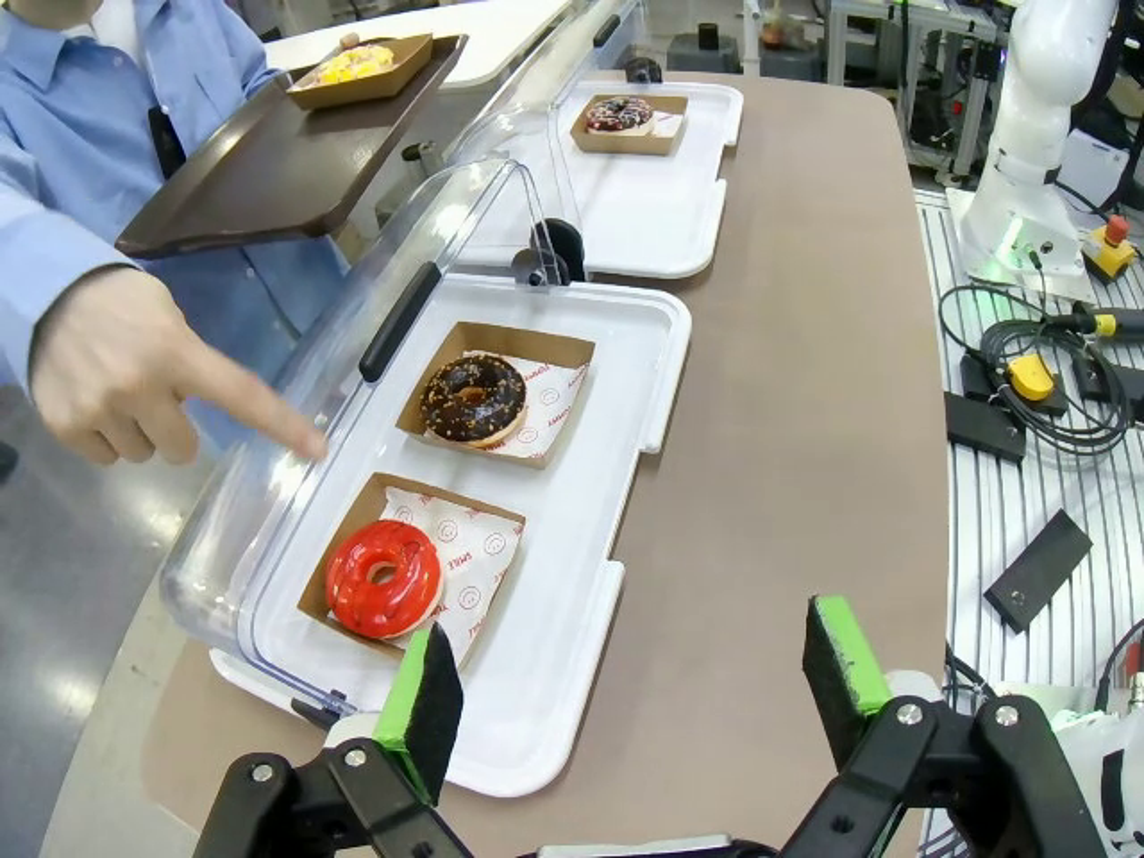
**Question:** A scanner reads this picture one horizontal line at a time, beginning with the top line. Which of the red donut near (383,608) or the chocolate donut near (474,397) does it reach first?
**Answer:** the chocolate donut

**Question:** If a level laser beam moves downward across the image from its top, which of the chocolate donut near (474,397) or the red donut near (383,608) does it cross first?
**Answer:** the chocolate donut

